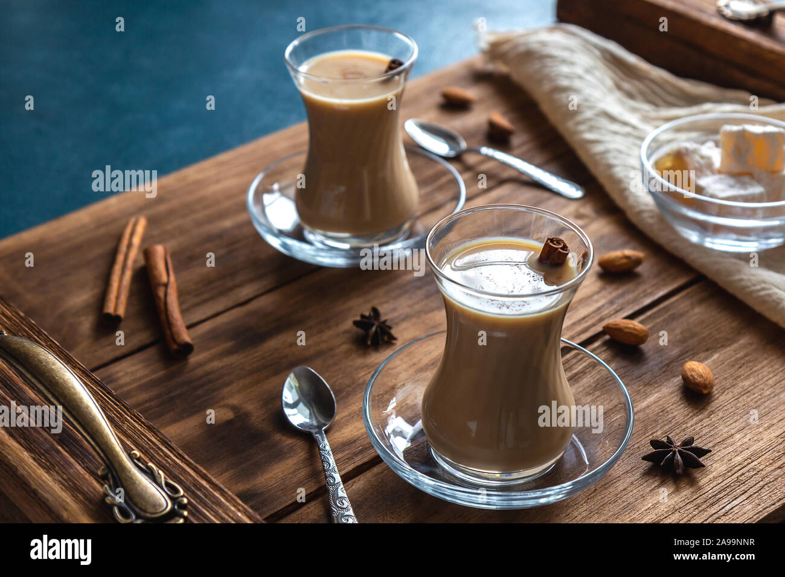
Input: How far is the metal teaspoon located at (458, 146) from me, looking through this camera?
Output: 65 cm.
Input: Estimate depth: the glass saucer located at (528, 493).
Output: 42 cm.
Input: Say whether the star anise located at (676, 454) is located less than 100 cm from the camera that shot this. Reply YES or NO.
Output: YES.
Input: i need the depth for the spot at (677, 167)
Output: 58 cm.
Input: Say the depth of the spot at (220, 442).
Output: 47 cm.
